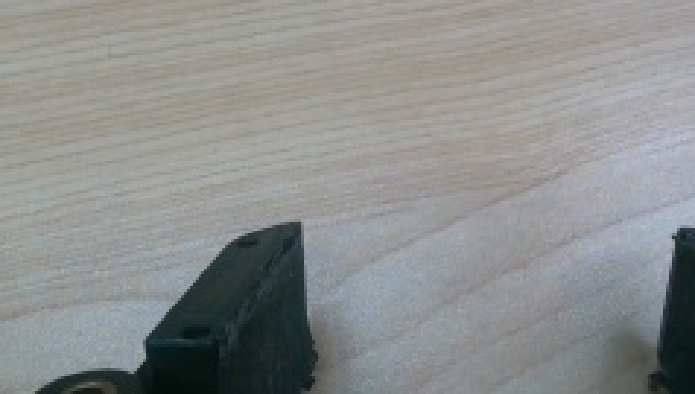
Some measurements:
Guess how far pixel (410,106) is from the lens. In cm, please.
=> 13.3 cm
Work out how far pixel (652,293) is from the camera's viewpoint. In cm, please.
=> 10.5 cm
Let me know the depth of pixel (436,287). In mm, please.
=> 111 mm
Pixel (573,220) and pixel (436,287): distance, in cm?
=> 2.9 cm
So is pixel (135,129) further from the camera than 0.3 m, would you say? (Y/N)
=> N
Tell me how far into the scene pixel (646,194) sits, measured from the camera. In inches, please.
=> 4.6 in
